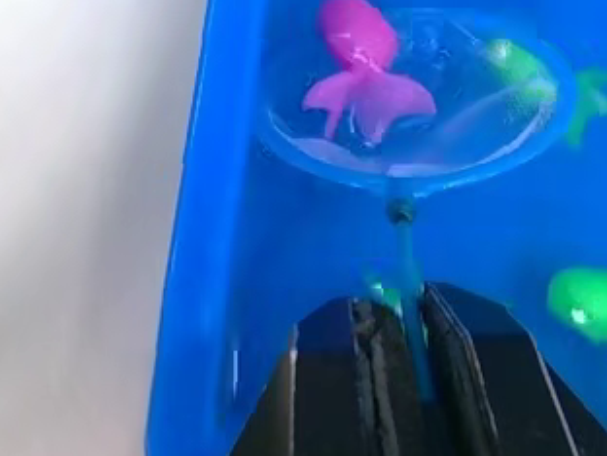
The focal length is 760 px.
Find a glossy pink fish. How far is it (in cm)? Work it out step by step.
Pixel: (360, 38)
Endpoints: (302, 101), (398, 46)
Span in the image = √((398 − 302)² + (101 − 46)²) = 111 px
Actual span ≈ 2.7 cm
Distance from the camera = focal length × actual span ÷ span in the image = 760 × 2.7 ÷ 111 = 18.5 cm
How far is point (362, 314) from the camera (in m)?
0.081
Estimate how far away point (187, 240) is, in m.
0.127
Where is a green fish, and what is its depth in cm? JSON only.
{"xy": [594, 301], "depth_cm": 17.6}
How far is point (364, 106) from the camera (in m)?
0.166
